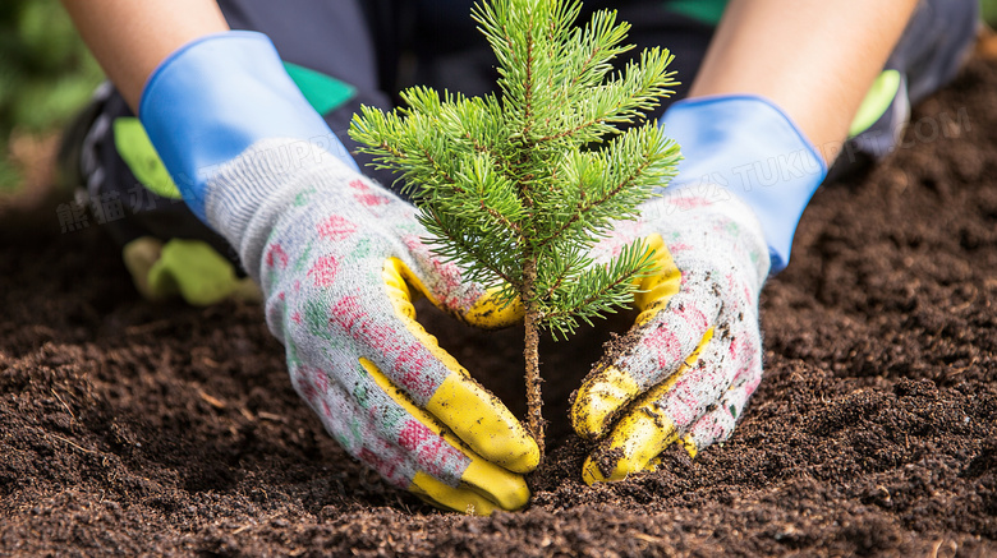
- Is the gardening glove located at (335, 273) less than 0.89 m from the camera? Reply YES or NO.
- YES
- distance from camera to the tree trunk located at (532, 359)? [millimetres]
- ~422 mm
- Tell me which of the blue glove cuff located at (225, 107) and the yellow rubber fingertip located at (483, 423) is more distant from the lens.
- The blue glove cuff
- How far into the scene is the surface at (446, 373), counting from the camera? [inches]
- ~16 in
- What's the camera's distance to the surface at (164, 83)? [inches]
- ~19 in
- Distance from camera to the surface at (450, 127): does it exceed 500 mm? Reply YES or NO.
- NO
